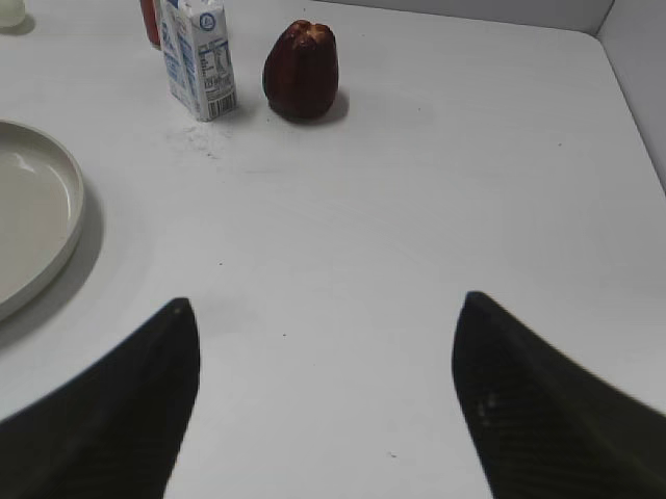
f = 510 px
Input: In this wrist camera shot, should the milk be moved to the right or to the left to line up with the gripper?
Output: Right.
Input: Which way should the gripper move sideways to get away from the fruit at x=300, y=70, left or right?
Output: Right.
Input: After the gripper moves 26 inches in its pointing direction, are the fingertips beyond the point level with the milk?
Output: Yes.
Input: If the gripper moves 9 inches straight forward, do its fingertips undershoot the position level with the fruit at x=300, y=70?
Output: Yes.
